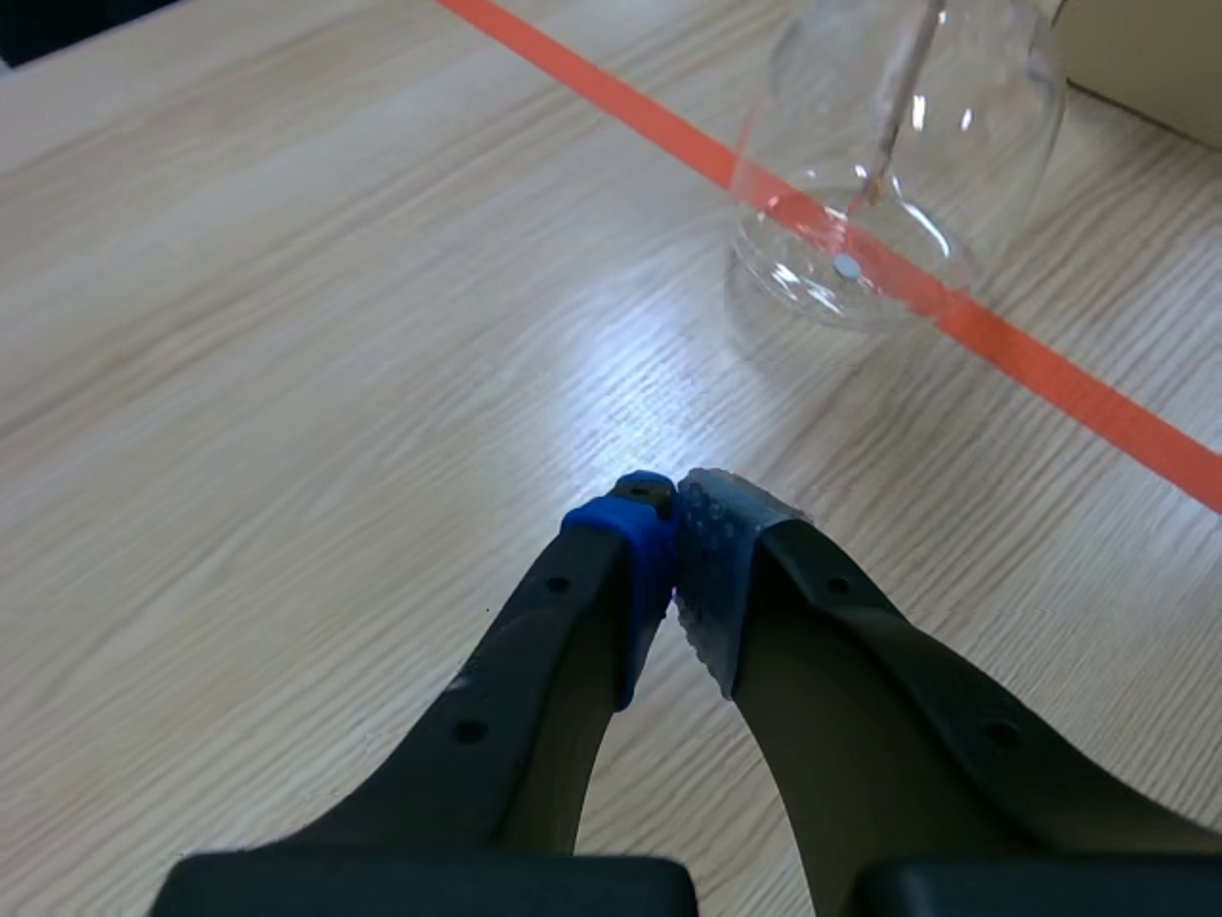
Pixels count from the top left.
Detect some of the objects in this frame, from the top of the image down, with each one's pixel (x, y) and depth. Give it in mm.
1. clear glass cup: [892, 153], 211 mm
2. stirring stick: [871, 188], 219 mm

